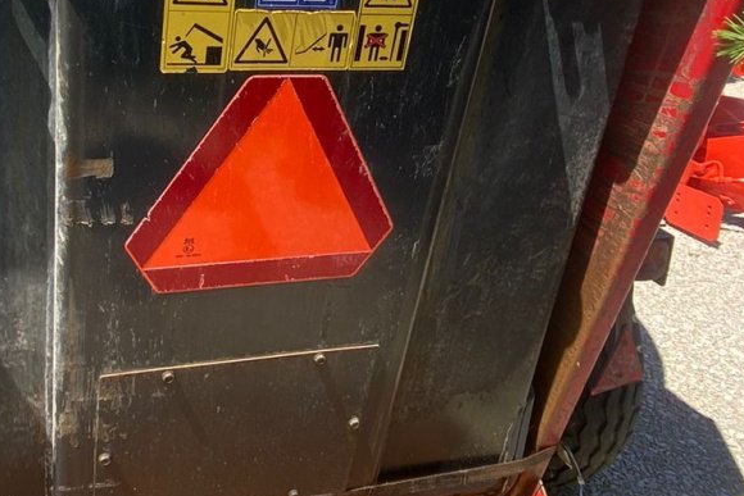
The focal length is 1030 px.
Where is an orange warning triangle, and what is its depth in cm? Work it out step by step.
Position in the image: (264, 196)
Endpoints: (143, 276), (354, 141)
Span in pixels = sqrt((354 - 143)**2 + (276 - 141)**2) = 250 px
Real span ~ 37.1 cm
Distance from the camera = focal length * real span / span in pixels = 1030 * 37.1 / 250 = 152.9 cm
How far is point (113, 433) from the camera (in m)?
1.643
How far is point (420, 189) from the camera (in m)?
1.595
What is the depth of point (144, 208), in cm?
148.4
